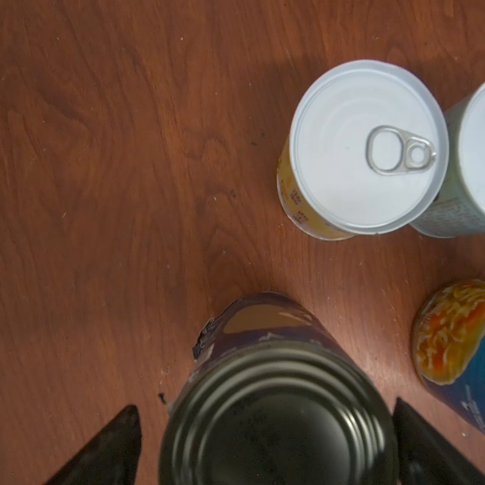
**Sideways adjustment for the dark can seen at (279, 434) (cm)?**
0.4 centimeters right.

**Looking at this photo, what's the depth of the dark can (cm)?**
Approx. 7.9 centimeters.

